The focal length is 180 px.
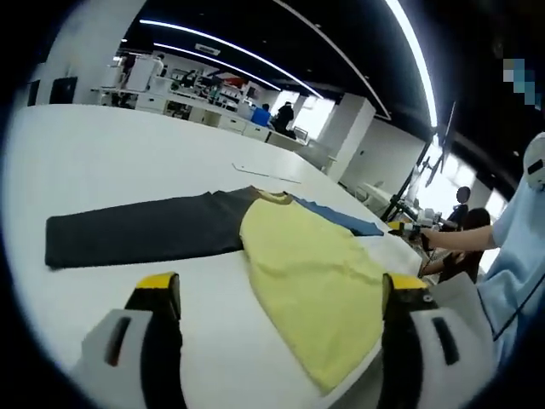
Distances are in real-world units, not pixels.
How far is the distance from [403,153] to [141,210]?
525.6cm

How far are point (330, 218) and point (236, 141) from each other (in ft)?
2.108

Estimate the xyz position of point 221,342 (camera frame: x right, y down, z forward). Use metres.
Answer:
(-0.057, 0.139, 0.126)

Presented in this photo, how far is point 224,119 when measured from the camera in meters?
2.085

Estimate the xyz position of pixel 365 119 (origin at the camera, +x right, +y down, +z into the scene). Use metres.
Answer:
(2.212, -2.074, 3.921)

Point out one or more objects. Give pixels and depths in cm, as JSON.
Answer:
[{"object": "garment", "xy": [281, 256], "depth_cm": 27.9}]

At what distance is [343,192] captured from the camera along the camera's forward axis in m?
0.960

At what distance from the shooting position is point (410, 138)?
3735mm

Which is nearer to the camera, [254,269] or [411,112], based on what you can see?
[254,269]

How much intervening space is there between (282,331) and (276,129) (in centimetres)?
299.5

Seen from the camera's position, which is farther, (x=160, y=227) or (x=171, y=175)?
(x=171, y=175)

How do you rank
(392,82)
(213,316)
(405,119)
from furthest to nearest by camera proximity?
(405,119) → (392,82) → (213,316)

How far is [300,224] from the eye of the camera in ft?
1.317

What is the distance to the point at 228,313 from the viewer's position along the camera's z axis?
0.161 meters

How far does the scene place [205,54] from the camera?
3.938 m

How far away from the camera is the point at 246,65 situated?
479.2cm

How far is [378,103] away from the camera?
352.0 cm

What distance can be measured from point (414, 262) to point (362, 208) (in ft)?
1.308
